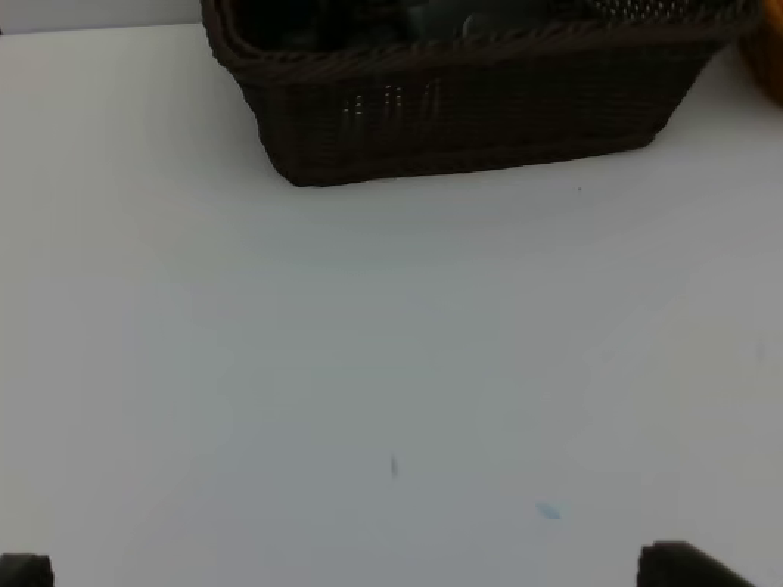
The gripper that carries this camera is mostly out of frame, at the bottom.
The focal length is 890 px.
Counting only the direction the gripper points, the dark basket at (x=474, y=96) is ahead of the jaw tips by 0.401 m.
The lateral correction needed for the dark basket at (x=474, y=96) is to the right.
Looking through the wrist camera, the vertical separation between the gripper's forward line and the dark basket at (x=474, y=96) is 0.016 m up.
